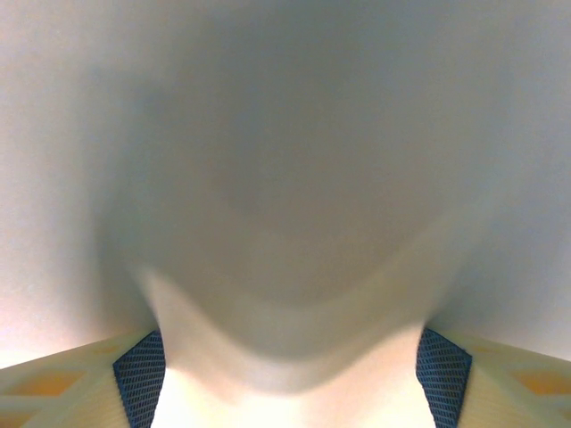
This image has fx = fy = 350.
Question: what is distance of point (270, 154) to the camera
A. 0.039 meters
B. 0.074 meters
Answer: B.

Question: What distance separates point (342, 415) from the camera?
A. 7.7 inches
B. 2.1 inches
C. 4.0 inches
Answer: C.

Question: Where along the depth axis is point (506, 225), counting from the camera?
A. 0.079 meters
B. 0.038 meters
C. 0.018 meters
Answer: A.

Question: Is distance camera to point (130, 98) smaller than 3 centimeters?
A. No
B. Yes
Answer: A.

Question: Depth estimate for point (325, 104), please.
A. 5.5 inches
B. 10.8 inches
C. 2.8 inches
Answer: C.

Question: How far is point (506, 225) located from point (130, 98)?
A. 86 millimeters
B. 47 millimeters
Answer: A.

